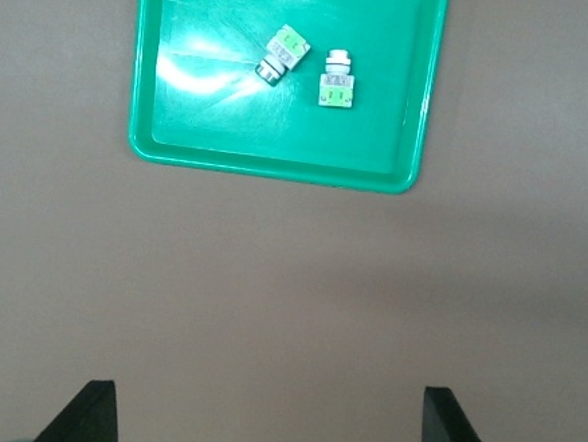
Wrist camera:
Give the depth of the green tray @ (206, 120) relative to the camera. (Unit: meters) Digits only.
0.619

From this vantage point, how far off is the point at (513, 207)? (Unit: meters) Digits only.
0.637

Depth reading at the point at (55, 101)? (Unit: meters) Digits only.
0.615

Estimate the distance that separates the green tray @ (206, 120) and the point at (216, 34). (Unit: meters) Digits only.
0.099

